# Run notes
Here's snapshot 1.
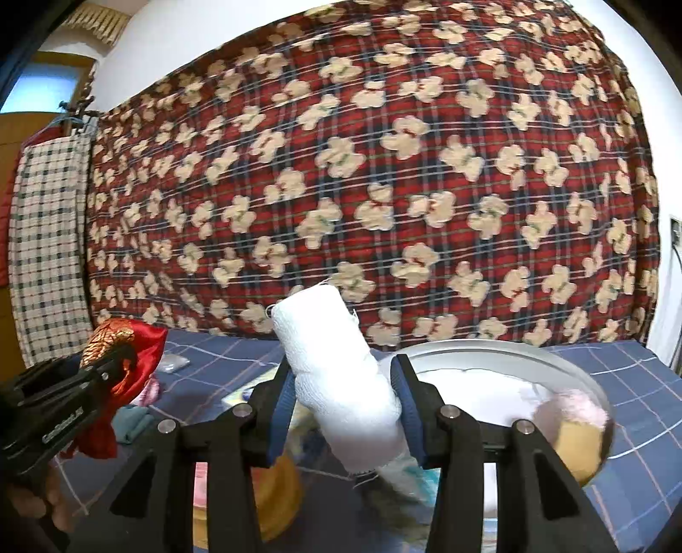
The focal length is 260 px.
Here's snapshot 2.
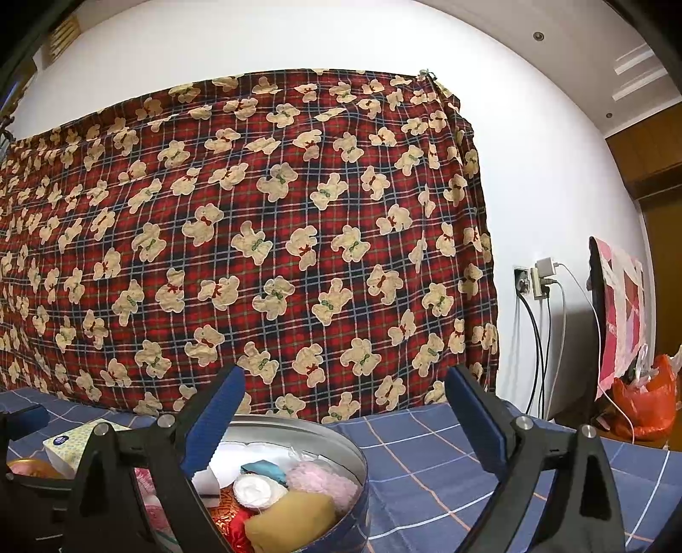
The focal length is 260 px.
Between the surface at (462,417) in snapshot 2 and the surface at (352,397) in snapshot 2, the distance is 40.9 cm.
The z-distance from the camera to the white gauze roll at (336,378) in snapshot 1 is 9.4 cm.
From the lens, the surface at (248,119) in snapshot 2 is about 45.2 cm away.
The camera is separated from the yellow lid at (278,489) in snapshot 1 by 13.4 cm.
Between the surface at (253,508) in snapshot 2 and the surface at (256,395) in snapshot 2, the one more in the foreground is the surface at (253,508) in snapshot 2.
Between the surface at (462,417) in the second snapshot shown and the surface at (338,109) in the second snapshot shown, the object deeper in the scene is the surface at (338,109) in the second snapshot shown.
